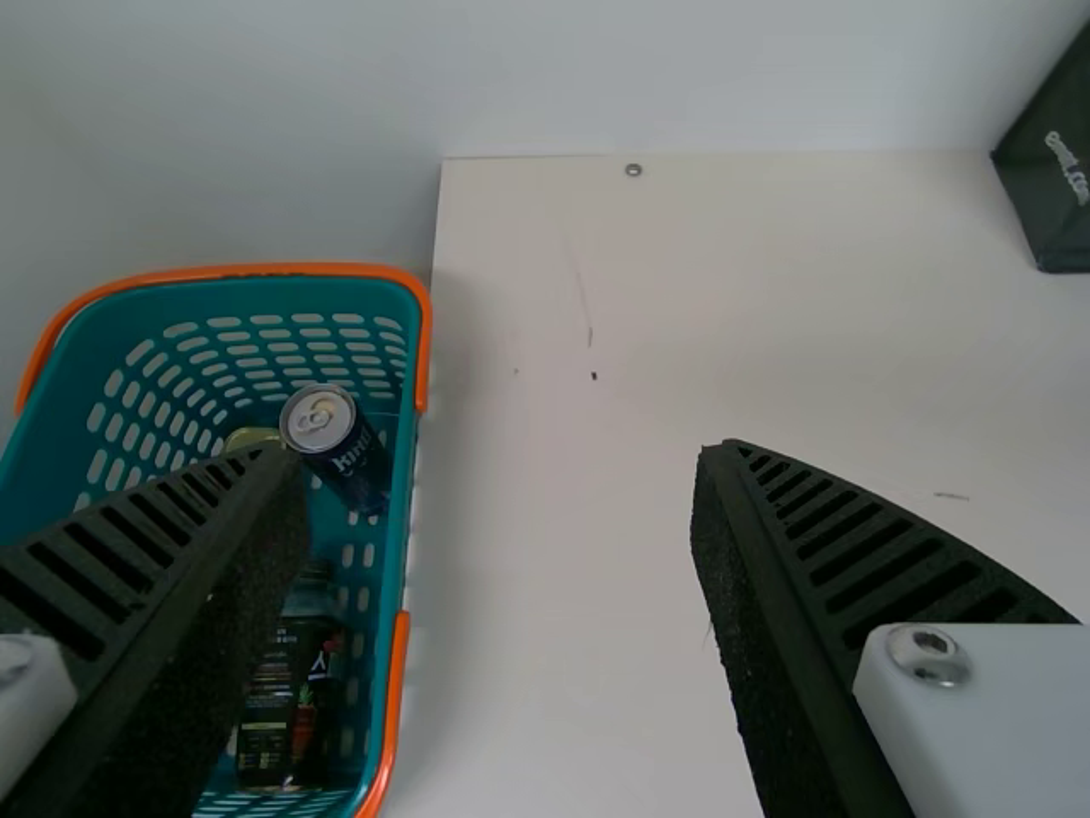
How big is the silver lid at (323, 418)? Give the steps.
True size: about 5.4 cm
Opposite edges: (280, 418), (353, 418)
Size in pixels = 353 - 280 = 73 px
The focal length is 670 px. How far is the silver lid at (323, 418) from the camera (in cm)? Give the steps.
Depth = focal length * true size / size in pixels = 670 * 5.4 / 73 = 49.6 cm
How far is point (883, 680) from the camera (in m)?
0.064
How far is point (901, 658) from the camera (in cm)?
6.5
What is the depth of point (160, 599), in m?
0.079
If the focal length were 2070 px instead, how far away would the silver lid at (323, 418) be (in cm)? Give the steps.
Depth = focal length * true size / size in pixels = 2070 * 5.4 / 73 = 153.1 cm
